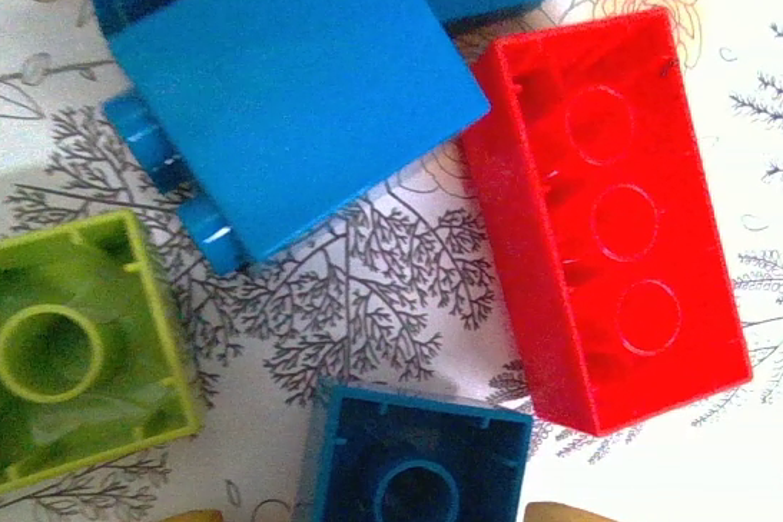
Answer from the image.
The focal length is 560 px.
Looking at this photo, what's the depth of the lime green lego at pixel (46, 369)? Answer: About 8.2 centimetres from the camera.
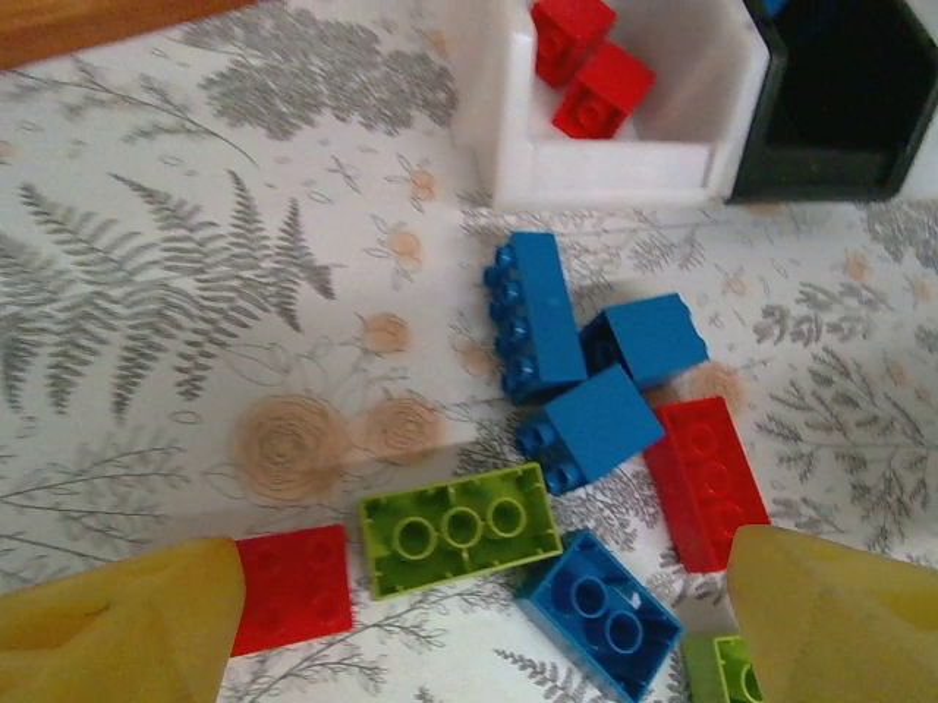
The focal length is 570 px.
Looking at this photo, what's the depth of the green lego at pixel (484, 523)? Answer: About 19.2 centimetres from the camera.
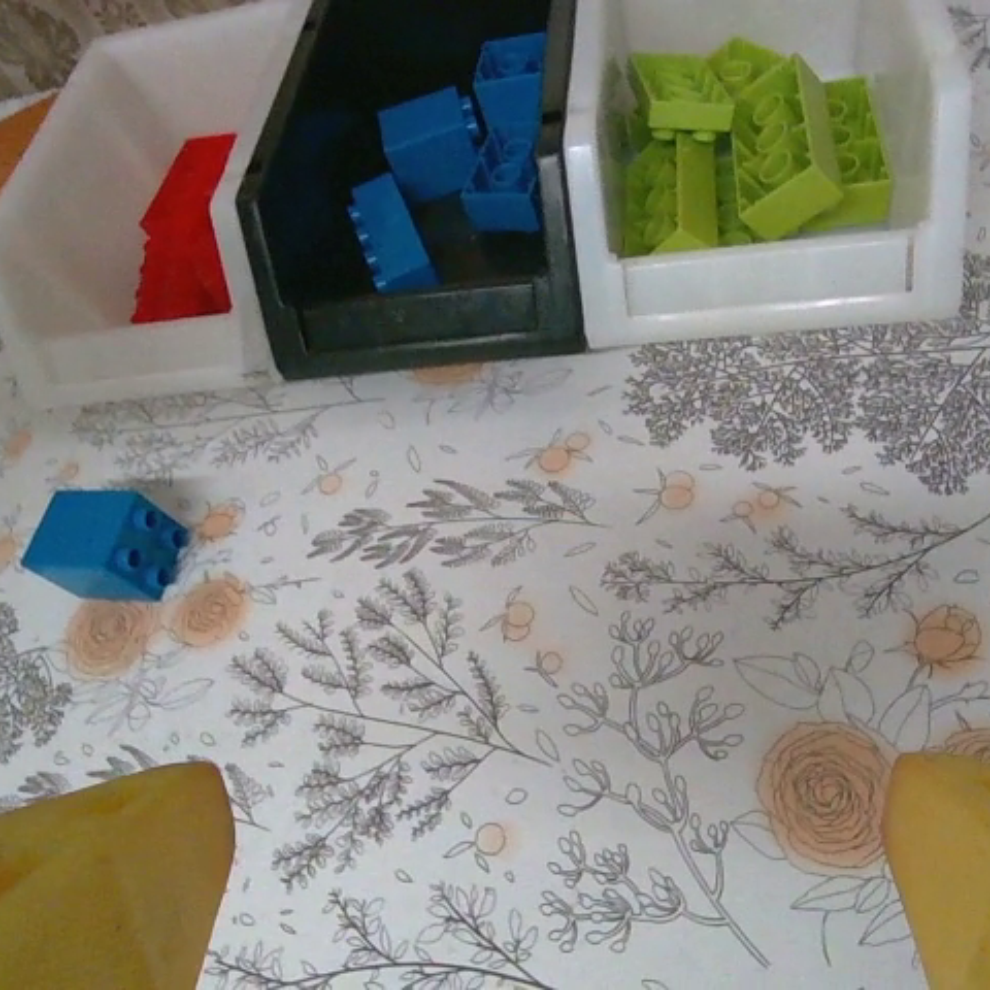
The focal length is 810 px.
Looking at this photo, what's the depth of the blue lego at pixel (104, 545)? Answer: About 28.5 centimetres from the camera.
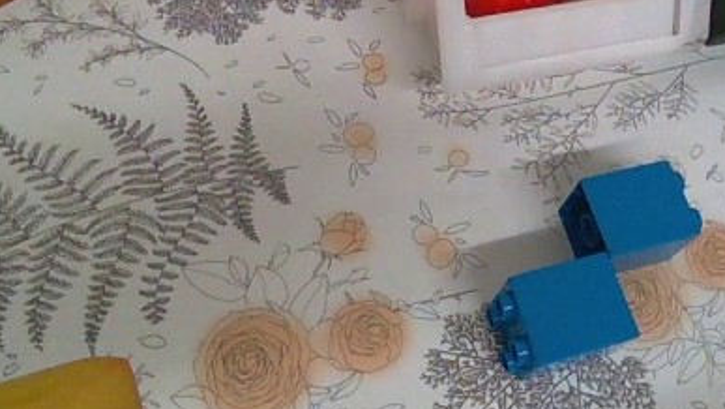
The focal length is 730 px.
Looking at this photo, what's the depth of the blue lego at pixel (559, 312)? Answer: About 25.0 centimetres from the camera.
